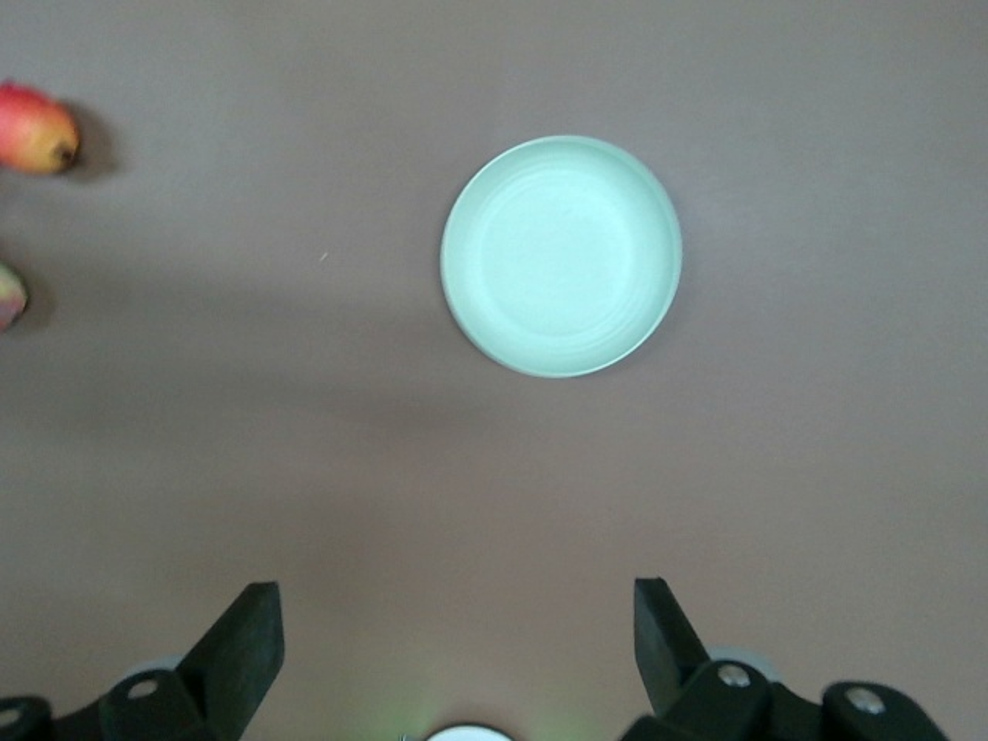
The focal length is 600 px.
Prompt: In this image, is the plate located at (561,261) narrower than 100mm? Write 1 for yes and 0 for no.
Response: 0

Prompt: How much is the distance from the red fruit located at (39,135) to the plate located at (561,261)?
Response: Approx. 504mm

